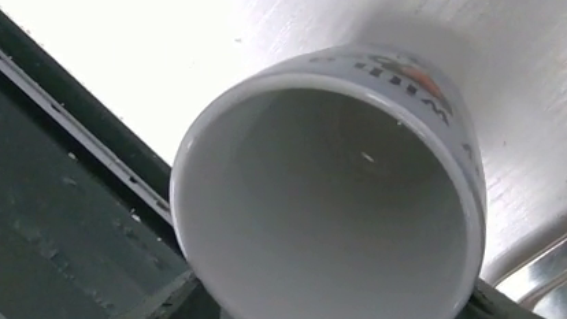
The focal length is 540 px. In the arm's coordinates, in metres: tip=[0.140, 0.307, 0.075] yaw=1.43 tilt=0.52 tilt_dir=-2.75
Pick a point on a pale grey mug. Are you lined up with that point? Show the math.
Pale grey mug: at (329, 207)
Where the gripper would land: (328, 276)
Error right in the image ~ -0.007 m
Error up in the image ~ 0.011 m
Image right, in the arm's axes = (cos(yaw), sin(yaw)) = (cos(1.43), sin(1.43)) = (0.140, 0.990)
Image up, in the arm's axes = (-sin(yaw), cos(yaw)) = (-0.990, 0.140)
Move = error right * image right + error up * image up = -0.007 * (0.140, 0.990) + 0.011 * (-0.990, 0.140) = (-0.012, -0.005) m
New position = tip + move = (0.140, 0.307) + (-0.012, -0.005) = (0.128, 0.302) m
Distance to move = sqrt((-0.012)**2 + (-0.005)**2) = 0.013 m
Lined up (within 0.02 m)? 0.013 < 0.02, so yes
